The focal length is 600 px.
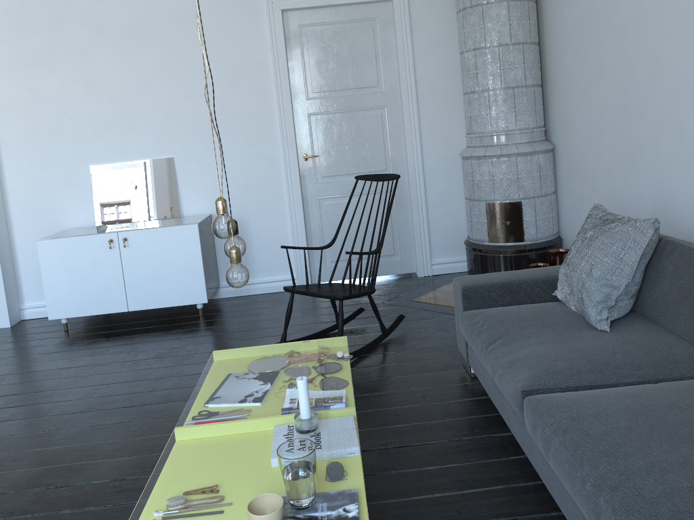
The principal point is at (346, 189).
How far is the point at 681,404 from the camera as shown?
1.81 meters

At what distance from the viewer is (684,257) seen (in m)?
2.39

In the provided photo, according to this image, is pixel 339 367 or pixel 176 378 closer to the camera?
pixel 176 378

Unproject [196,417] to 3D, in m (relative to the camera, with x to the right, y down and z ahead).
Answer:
(-2.10, 3.19, 8.32)

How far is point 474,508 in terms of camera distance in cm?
202

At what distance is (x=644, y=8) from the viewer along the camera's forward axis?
3.16m

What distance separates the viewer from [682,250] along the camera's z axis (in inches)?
95.2

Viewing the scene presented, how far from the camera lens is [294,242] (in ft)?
16.6

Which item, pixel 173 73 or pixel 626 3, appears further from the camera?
pixel 173 73

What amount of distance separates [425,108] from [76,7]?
297 cm

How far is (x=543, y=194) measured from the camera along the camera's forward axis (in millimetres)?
4477

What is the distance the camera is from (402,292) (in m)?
4.71

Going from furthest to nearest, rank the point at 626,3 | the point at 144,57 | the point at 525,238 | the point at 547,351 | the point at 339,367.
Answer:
the point at 339,367
the point at 144,57
the point at 525,238
the point at 626,3
the point at 547,351

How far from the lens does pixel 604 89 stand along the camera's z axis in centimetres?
370

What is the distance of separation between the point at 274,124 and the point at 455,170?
1583mm

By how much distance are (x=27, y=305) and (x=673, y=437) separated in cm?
497

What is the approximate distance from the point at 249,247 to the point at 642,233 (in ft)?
10.9

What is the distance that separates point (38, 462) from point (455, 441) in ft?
5.98

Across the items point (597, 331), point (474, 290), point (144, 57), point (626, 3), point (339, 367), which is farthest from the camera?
point (339, 367)

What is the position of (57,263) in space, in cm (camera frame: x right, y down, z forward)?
(-217, 56, 447)

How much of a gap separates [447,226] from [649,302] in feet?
8.63

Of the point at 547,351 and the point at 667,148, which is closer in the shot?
the point at 547,351

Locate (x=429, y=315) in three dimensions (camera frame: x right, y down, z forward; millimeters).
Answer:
(566, 868, 4101)
